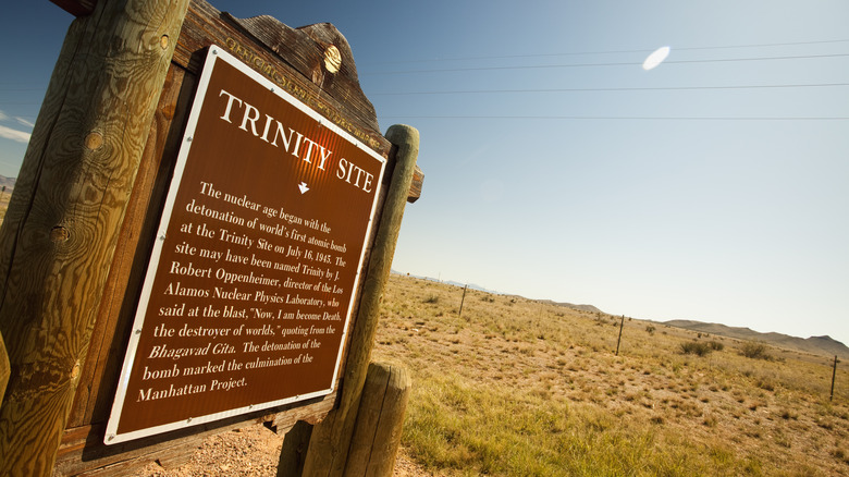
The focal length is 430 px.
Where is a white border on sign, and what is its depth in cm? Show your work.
Position in the image: (159, 244)
Endpoints: (165, 430), (273, 84)
Span in the image = √((273 - 165)² + (430 - 84)²) = 362 px
True span ≈ 108.0 cm
Depth = focal length · true span / span in the image = 430 · 108.0 / 362 = 128.3 cm
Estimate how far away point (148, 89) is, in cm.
122.8
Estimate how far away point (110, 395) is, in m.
1.26
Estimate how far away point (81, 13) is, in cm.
118.5
